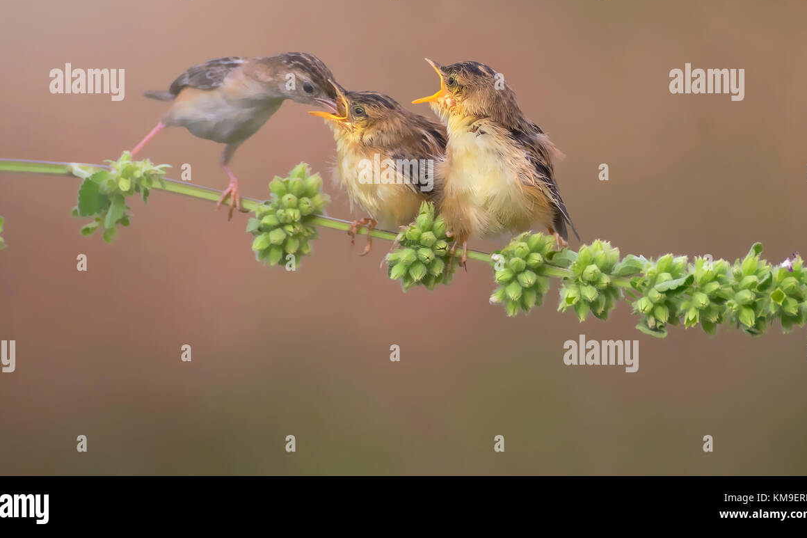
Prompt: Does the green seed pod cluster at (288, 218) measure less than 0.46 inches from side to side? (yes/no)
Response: No.

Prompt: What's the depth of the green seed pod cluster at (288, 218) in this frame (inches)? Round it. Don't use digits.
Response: Twenty inches.

